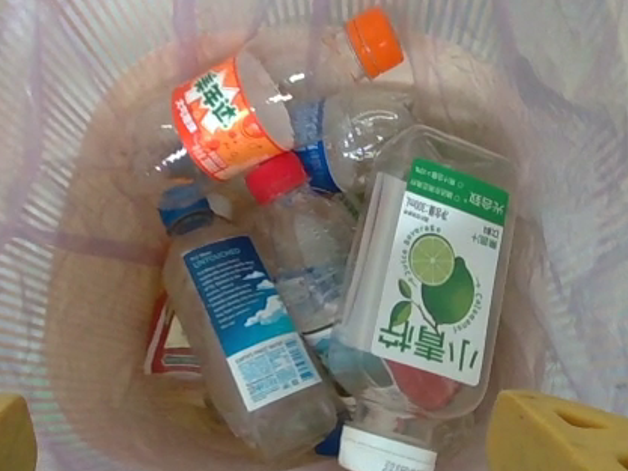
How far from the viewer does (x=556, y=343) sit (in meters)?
0.23

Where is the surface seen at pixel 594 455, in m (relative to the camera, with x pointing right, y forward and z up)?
(0.033, 0.075, -0.026)

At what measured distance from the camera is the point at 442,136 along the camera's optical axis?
0.947 ft

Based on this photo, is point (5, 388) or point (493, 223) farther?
point (493, 223)

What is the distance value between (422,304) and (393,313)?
0.01m

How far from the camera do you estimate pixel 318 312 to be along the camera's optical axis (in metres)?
0.30

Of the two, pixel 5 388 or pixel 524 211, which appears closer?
pixel 5 388

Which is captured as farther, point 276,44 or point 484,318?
point 276,44

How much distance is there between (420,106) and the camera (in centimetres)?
32.9

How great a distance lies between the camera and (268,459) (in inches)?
11.27

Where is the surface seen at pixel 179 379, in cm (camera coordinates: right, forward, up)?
(-7.9, 34.8, -8.5)

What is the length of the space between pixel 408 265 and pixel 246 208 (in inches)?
4.22

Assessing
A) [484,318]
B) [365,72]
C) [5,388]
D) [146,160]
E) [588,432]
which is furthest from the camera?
[146,160]

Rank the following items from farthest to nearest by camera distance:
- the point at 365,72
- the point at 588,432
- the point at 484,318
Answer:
the point at 365,72 > the point at 484,318 > the point at 588,432

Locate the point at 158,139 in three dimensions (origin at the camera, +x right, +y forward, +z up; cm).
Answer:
(-8.6, 32.3, 5.4)

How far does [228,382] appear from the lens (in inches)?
11.45

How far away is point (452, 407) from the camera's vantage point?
0.26m

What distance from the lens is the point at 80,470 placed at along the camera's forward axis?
0.673ft

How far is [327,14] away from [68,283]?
0.19 metres

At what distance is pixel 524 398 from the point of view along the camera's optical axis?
0.09 meters

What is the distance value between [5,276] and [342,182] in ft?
0.57

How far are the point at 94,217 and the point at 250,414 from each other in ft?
0.44

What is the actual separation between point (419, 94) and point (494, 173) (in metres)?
0.07
